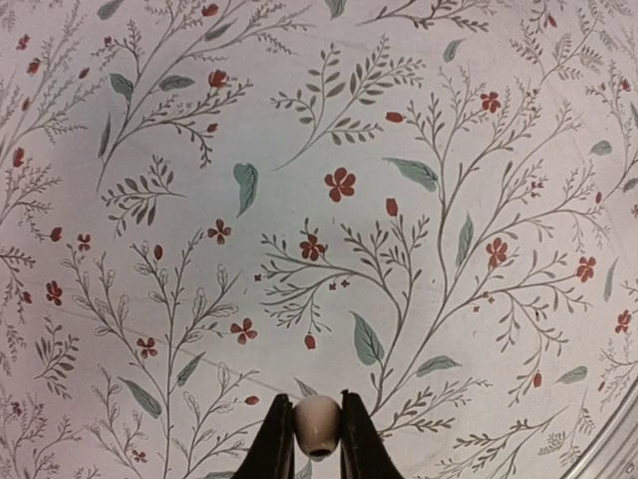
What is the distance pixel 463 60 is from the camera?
17.4cm

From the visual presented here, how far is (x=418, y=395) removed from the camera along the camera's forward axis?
174 mm

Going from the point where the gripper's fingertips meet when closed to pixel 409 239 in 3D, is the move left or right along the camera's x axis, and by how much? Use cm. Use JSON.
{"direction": "right", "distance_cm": 4.8}

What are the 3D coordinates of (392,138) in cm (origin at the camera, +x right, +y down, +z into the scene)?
(4.1, -5.2, 17.5)

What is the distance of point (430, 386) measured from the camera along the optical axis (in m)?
0.174

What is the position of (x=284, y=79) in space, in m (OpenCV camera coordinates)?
(-0.018, -0.086, 0.176)

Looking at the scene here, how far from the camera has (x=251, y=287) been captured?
0.176 metres

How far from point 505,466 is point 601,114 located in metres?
0.255

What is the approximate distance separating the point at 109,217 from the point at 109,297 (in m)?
0.049

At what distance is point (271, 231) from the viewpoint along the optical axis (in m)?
0.176

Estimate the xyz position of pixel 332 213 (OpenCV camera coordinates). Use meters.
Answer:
(0.008, -0.011, 0.175)

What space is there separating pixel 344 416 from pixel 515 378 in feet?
0.509

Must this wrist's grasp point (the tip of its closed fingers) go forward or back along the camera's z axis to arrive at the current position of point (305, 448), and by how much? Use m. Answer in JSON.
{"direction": "back", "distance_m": 0.027}

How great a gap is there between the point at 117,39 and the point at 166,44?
4.4 cm

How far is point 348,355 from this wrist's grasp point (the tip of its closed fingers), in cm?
8.4

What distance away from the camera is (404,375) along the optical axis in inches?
6.86

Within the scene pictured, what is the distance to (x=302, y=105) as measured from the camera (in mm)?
175

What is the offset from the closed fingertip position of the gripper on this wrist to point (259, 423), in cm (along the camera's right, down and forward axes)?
(-3.3, 5.8, 8.2)

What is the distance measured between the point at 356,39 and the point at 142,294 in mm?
193

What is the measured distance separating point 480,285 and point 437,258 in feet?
0.103

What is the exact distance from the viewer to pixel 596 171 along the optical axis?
0.564 ft

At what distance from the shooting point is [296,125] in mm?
176
